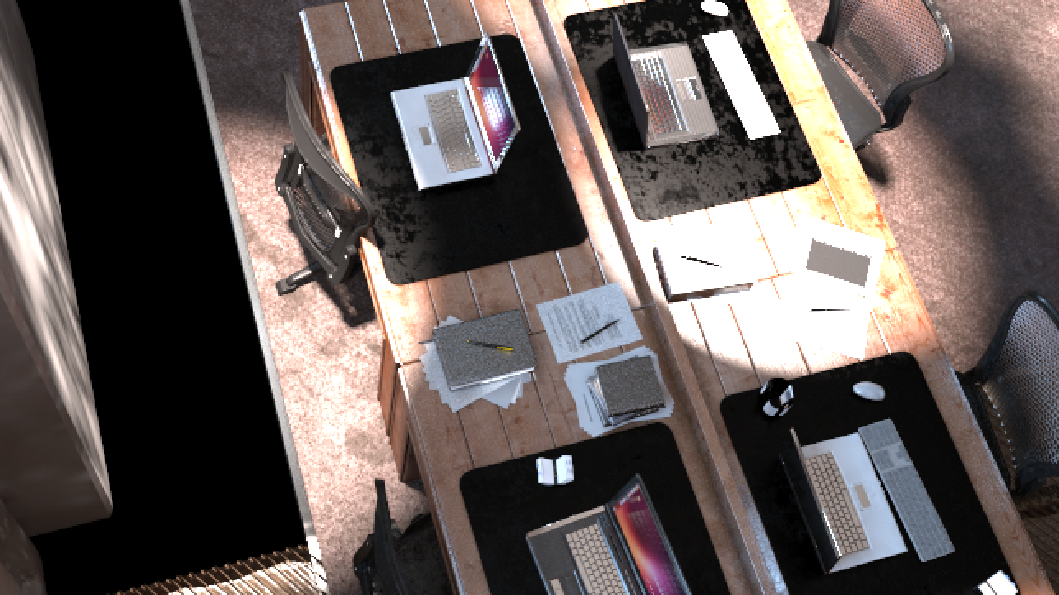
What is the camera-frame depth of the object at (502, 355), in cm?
454.4
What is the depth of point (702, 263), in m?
4.748
